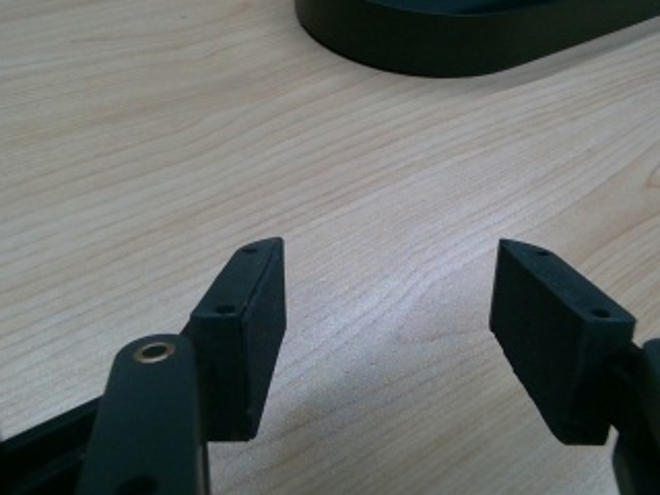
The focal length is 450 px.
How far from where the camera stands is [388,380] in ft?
0.411

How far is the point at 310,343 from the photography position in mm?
132

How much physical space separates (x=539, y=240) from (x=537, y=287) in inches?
3.44

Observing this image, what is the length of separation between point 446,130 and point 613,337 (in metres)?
0.145

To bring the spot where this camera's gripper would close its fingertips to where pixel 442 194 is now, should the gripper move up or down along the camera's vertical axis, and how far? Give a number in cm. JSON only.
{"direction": "up", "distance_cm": 2.7}

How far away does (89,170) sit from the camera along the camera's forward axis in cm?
17.5

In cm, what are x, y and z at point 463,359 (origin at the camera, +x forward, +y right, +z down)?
(12.9, 3.9, 3.3)

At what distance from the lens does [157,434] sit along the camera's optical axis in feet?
0.174

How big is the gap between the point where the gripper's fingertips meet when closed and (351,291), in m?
0.033

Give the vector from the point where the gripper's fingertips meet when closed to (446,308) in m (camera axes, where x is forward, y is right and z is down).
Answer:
(0.028, 0.022, 0.013)

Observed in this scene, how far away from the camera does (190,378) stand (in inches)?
2.46

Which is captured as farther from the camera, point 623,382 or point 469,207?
point 469,207

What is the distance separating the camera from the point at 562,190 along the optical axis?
173mm

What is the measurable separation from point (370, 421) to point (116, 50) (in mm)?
219

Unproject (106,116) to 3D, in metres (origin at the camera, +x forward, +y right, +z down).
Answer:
(0.196, -0.097, -0.057)

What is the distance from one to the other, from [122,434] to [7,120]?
0.194 meters

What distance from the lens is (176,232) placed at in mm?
157

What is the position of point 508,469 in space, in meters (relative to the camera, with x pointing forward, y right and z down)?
(0.111, 0.045, 0.056)

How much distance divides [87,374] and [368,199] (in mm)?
107

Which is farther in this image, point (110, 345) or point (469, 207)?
point (469, 207)

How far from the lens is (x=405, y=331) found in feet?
0.442

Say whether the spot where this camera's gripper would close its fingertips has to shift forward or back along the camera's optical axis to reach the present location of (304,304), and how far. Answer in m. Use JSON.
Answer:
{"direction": "forward", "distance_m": 0.028}

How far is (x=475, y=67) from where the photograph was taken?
0.716ft

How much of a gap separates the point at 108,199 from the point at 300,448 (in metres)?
0.114

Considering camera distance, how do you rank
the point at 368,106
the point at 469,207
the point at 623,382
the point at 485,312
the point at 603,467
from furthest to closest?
the point at 368,106 > the point at 469,207 > the point at 485,312 > the point at 603,467 > the point at 623,382

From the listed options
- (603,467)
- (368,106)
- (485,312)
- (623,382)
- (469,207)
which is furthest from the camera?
(368,106)

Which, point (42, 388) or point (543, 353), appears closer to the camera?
point (543, 353)
